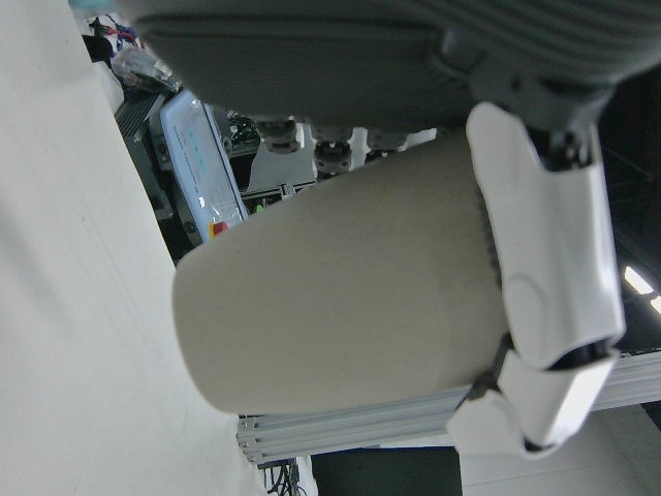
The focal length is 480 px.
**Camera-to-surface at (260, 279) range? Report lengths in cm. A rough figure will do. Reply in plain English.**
Close to 12cm.

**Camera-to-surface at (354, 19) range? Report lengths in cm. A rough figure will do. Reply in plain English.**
Close to 7cm.

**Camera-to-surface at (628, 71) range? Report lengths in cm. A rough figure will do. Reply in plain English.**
Close to 6cm.

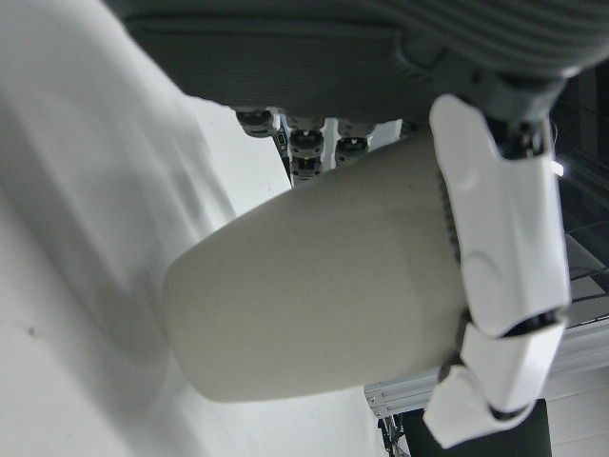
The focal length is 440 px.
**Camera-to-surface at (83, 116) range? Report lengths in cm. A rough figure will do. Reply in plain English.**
Close to 15cm.

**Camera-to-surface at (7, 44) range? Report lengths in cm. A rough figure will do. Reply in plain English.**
Close to 13cm.

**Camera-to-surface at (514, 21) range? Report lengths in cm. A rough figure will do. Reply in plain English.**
Close to 6cm.

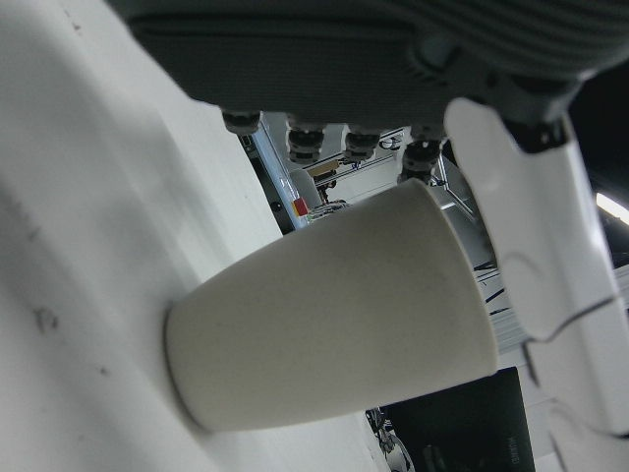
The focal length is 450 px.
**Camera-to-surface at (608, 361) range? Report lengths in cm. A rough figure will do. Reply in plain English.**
Close to 8cm.

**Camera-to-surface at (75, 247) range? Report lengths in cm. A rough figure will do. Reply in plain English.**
Close to 13cm.

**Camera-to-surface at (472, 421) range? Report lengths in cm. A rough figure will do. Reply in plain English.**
Close to 114cm.

